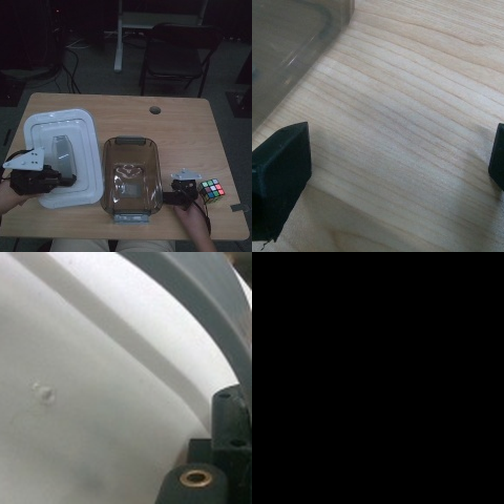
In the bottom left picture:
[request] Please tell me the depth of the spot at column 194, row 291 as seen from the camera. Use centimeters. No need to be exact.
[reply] 7 centimetres
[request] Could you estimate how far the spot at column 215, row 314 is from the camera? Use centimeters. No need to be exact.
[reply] 7 centimetres
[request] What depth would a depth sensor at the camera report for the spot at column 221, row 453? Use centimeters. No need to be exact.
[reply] 8 centimetres
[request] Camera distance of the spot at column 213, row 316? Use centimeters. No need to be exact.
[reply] 7 centimetres
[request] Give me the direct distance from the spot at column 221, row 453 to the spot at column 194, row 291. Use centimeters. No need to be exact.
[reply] 3 centimetres
